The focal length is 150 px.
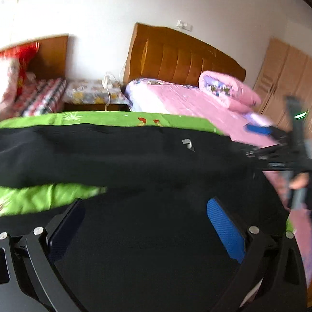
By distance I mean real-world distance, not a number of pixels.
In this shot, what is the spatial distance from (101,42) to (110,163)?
144.0 cm

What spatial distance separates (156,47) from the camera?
117.0cm

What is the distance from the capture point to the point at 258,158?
0.176 meters

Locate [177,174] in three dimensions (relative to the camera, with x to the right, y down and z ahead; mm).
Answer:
(39, 34, 269)

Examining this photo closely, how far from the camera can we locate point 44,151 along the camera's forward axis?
181mm

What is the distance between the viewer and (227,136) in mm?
510

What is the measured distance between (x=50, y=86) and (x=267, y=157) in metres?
1.402

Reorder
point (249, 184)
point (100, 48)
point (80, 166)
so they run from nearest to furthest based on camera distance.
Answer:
point (80, 166)
point (249, 184)
point (100, 48)

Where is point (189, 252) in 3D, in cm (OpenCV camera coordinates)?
(5.0, 13.7, 17.6)

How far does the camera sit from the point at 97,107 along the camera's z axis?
106.3 centimetres

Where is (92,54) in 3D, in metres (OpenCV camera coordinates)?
(-0.592, -0.990, 1.088)

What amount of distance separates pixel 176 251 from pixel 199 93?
4.807 feet

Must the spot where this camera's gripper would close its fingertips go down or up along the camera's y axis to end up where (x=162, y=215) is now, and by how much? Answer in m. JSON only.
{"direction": "down", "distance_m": 0.053}

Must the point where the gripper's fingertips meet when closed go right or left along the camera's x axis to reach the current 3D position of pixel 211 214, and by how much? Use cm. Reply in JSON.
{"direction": "right", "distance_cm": 5.3}

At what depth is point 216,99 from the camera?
134.1 cm

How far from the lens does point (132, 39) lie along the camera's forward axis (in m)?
1.107

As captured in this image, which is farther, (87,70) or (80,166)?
(87,70)

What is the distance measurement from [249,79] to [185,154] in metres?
2.808

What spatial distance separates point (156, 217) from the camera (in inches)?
8.09

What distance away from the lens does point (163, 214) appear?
0.695ft

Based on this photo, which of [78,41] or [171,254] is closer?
[171,254]

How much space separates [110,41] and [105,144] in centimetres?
138.8

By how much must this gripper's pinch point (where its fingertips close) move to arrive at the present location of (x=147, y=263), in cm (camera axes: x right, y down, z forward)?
(0.0, 10.0, 2.1)

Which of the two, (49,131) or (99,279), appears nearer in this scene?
(99,279)

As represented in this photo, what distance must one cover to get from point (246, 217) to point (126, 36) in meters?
1.618

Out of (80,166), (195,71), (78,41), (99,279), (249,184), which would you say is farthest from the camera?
(195,71)

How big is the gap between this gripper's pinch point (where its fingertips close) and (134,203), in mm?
92
